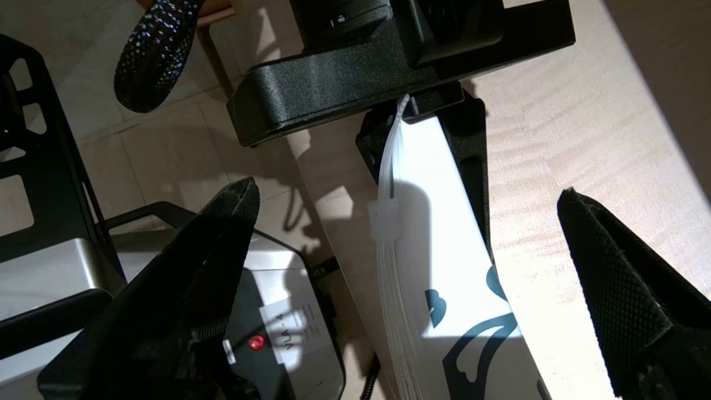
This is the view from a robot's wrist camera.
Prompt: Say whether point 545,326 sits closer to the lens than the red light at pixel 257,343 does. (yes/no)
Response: yes

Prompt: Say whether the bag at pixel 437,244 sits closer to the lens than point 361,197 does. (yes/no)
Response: yes

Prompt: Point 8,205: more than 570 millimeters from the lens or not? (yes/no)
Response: no

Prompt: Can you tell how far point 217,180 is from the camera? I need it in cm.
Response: About 106.0 centimeters.

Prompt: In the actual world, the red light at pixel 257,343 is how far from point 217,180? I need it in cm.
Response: Close to 48.8 centimeters.

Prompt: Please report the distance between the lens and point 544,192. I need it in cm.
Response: It's roughly 23.1 centimeters from the lens.

